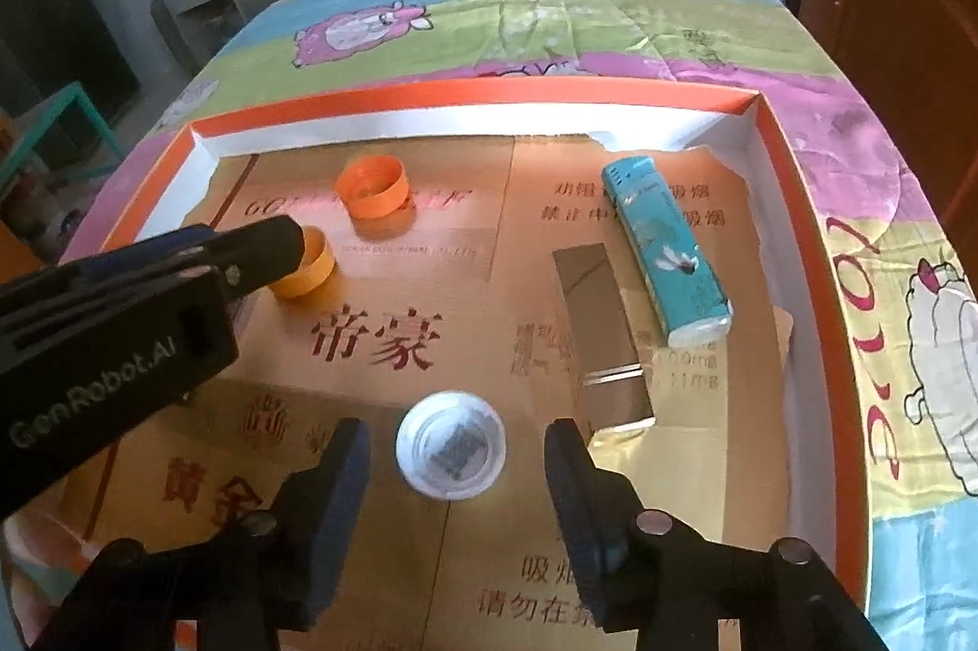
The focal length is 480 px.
In reality, the white cap near (450, 454) is thirty-one millimetres wide.
In camera coordinates, the white cap near (450, 454) has a depth of one hundred thirty-one millimetres.
The Euclidean distance from the gold box near (598, 318) to the orange-rimmed cardboard tray near (789, 176) measures ninety-six millimetres.
As the crow flies, the white cap near (450, 454) to the teal lighter near (666, 254) is ninety-three millimetres.
